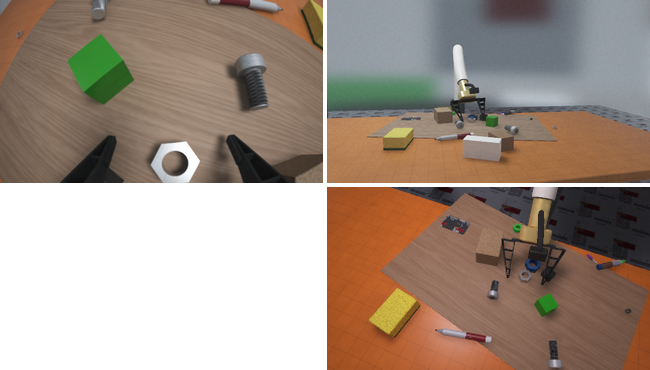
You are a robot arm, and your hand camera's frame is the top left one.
How far laterally do the gripper fingers have to travel to be aligned with the sponge at (312, 22)?
[A] left: 27.1 centimetres
[B] right: 27.1 centimetres
=> B
How far laterally do the gripper fingers have to travel to be aligned with the marker at (249, 4)?
[A] right: 11.9 centimetres
[B] left: 11.9 centimetres
=> A
How far laterally do the gripper fingers have to travel to be aligned with the cube at (100, 70)?
[A] right: 5.5 centimetres
[B] left: 5.5 centimetres
=> B
How far laterally do the gripper fingers have to travel to be aligned with the bolt at (253, 79)?
[A] left: 7.3 centimetres
[B] right: 7.3 centimetres
=> B
In the gripper's camera frame: up or down to point at the cube at (100, 70)?
[A] up
[B] down
=> A
what depth is the cube at (100, 70) at
[A] 21.9 centimetres
[B] 10.5 centimetres
=> B
